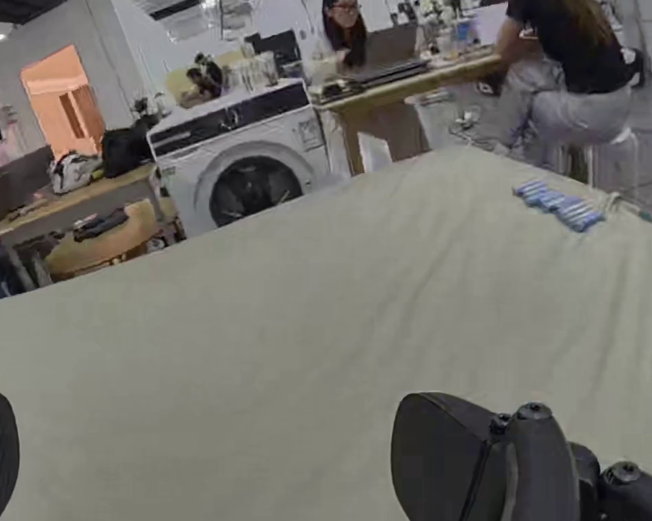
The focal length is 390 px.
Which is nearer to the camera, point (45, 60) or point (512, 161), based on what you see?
point (512, 161)

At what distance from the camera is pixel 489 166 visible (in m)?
0.918

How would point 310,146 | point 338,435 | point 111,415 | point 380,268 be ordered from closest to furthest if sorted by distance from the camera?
point 338,435 < point 111,415 < point 380,268 < point 310,146

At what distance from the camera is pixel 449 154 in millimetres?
1052

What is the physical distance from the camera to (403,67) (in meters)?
1.330

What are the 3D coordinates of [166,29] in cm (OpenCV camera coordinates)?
(-283.5, -448.6, 613.8)

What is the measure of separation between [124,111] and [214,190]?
5.125 m

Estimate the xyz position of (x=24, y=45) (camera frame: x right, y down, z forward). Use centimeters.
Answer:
(-452.3, -339.5, 410.9)

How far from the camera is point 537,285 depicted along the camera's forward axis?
20.51 inches

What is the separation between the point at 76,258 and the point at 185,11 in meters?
6.840

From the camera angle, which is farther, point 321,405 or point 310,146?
point 310,146

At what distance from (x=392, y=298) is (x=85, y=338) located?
0.575 metres

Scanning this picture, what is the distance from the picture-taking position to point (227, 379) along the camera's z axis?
507 millimetres

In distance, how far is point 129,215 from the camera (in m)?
1.838

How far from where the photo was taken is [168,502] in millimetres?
343

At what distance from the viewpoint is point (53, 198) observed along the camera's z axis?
1.236 meters

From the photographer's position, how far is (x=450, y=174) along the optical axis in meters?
0.931

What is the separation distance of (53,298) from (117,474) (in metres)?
0.694

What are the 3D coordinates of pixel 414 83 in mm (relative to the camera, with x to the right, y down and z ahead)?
(347, -607, 1295)

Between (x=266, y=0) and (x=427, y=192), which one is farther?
(x=266, y=0)

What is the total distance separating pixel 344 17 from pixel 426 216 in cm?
151.5

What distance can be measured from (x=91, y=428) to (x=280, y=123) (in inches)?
43.41

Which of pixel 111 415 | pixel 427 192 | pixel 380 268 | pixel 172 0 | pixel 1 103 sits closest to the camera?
pixel 111 415
